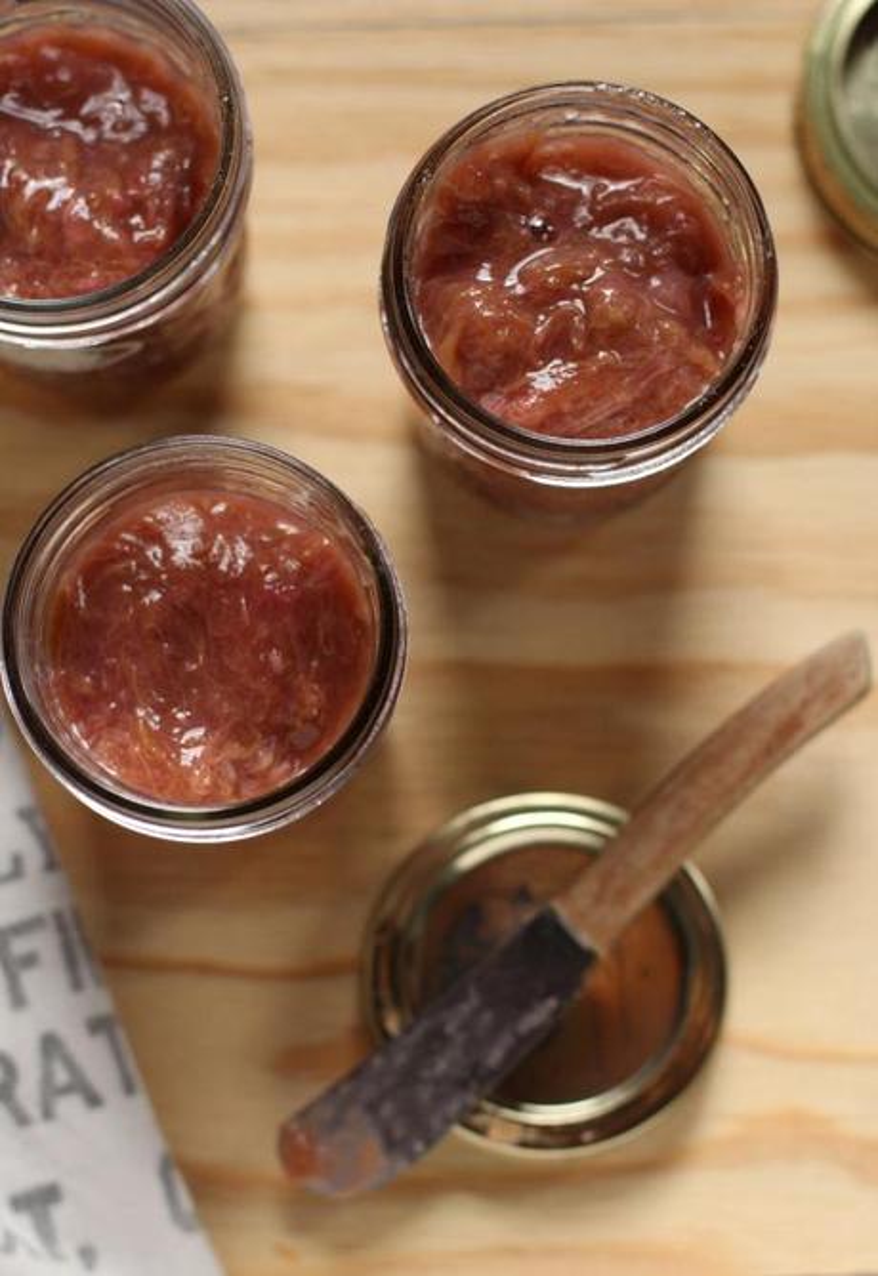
the glass mason jar located at (592,456) depth value: 503 millimetres
depth reading for the surface at (56,681): 523 millimetres
the glass mason jar located at (592,456) distance from the jar rim located at (447,386): 30 millimetres
camera-to-gold metal jar lid located at (615,1004) distance: 564 millimetres
distance from the surface at (838,401) to the gold metal jar lid located at (615,1004): 131 millimetres
viewer distance to the jar rim located at (447,386): 505 millimetres
